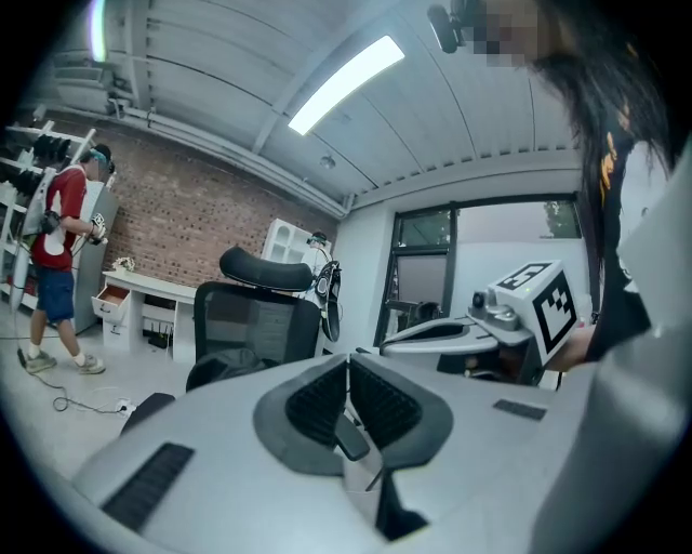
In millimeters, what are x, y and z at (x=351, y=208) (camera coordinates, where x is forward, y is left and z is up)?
(2876, -102, 1240)

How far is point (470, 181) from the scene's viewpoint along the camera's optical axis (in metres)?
1.503

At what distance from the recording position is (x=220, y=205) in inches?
70.55

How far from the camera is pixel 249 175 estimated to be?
6.586 ft

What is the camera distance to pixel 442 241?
6.725 ft

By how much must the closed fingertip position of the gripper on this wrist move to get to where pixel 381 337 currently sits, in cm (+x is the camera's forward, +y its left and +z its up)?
(227.3, -52.4, -89.3)

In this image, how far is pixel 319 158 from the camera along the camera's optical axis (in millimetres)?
2055

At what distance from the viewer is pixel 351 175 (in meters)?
2.335

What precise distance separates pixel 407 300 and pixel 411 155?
1958 millimetres

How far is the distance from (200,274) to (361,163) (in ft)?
8.692

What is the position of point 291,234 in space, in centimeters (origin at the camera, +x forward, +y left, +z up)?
(225.0, 79.4, 59.6)

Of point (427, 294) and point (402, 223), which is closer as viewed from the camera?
point (427, 294)

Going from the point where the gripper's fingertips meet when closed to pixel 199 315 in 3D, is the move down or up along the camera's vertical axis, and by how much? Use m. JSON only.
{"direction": "down", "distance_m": 0.099}

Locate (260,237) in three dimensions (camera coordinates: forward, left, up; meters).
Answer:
(2.229, 1.283, 0.565)

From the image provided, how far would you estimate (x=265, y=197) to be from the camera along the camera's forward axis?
2.224 metres

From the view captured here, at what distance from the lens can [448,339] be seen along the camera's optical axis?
5.20 inches

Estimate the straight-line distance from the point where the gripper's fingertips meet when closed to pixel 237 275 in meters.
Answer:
0.597

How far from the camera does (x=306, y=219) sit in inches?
107.87

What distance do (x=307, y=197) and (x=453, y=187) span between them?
2144 mm

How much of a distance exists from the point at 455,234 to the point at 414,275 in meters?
0.800

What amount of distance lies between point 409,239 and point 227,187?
2.807 meters

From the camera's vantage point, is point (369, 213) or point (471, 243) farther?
point (369, 213)

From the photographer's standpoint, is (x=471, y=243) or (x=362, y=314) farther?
(x=362, y=314)

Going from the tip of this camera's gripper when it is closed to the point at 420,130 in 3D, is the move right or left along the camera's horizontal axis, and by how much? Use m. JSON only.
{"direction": "right", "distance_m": 0.781}

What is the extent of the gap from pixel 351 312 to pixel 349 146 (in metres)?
2.337
